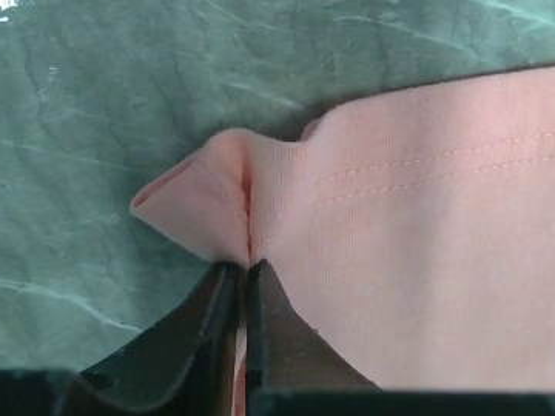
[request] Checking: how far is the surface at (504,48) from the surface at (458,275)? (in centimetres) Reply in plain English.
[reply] Close to 6.2 cm.
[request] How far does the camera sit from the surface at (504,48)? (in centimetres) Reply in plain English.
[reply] Roughly 14.6 cm.
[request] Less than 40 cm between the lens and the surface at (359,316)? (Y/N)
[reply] Y
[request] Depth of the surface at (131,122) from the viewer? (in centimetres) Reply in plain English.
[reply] Maybe 13.6 cm.
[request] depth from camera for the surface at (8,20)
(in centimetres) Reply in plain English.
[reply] That's 12.2 cm.
